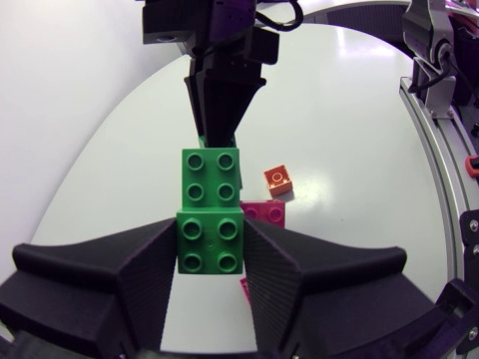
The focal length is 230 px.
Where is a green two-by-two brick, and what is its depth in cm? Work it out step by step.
Position in the image: (211, 213)
Edge pixels: (180, 210), (241, 210)
Size in pixels = 241 - 180 = 61 px
True size: about 3.0 cm
Depth = focal length * true size / size in pixels = 230 * 3.0 / 61 = 11.3 cm
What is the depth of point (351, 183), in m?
0.254
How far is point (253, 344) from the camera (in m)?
0.181
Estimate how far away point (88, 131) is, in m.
0.720
